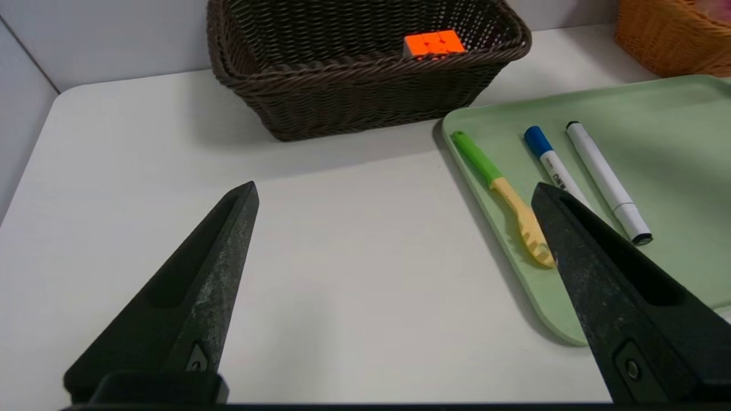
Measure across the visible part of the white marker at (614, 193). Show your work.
True span ≈ 14.3 cm
Edges: (571, 121), (645, 244)
Span in the image = √((645 - 571)² + (244 - 121)²) = 144 px
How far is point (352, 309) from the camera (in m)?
0.29
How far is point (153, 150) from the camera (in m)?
0.39
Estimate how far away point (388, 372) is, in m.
0.26
